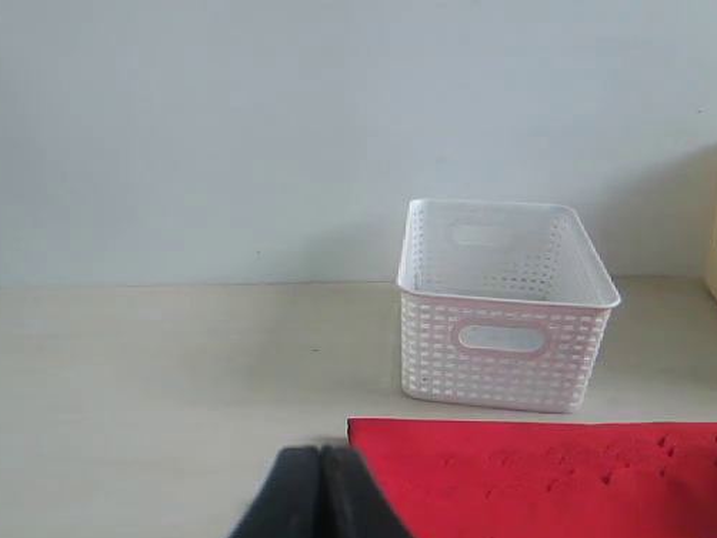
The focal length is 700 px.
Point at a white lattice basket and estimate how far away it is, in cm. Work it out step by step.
Location: (482, 306)
Edges: (402, 293), (609, 314)
Span in the image = √((609 − 402)² + (314 − 293)²) = 208 px
True span ≈ 13.5 cm
Distance = focal length × true span ÷ span in the image = 700 × 13.5 ÷ 208 = 45.4 cm
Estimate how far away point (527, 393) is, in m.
0.500
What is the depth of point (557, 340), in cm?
47.5
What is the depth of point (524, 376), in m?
0.493
